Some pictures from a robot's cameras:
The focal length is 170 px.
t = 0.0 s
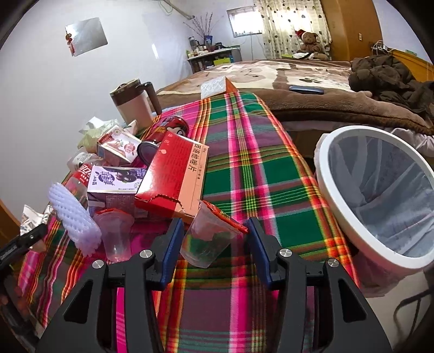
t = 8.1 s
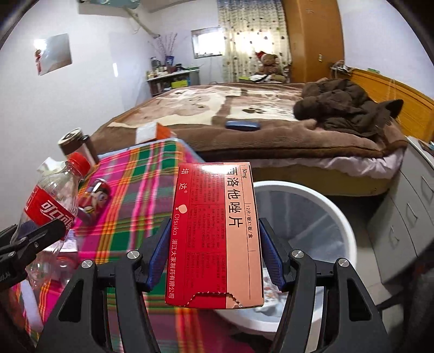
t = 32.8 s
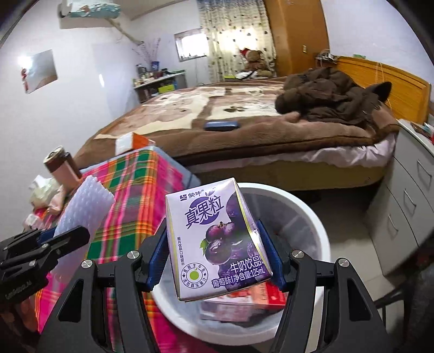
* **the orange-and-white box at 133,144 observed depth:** 483 millimetres
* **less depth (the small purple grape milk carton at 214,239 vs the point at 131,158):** the small purple grape milk carton at 214,239
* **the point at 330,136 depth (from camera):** 467 millimetres
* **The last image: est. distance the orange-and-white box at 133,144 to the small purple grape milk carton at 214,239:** 492 millimetres
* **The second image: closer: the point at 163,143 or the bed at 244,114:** the point at 163,143
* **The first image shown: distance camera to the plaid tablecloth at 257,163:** 190 millimetres
